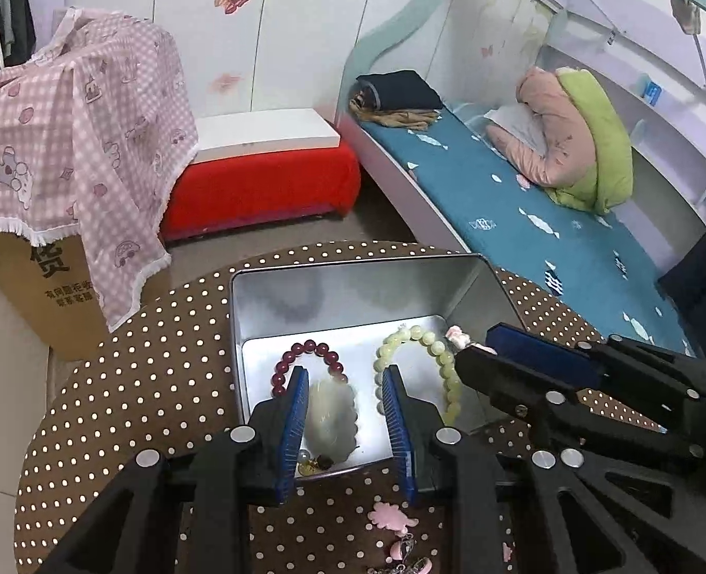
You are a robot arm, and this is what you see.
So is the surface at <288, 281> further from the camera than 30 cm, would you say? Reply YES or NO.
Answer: NO
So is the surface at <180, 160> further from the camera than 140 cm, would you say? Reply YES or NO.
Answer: NO
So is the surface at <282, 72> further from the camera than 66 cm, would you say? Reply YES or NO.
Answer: YES
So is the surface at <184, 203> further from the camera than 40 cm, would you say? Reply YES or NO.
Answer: YES
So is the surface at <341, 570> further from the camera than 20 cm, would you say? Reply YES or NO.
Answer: NO
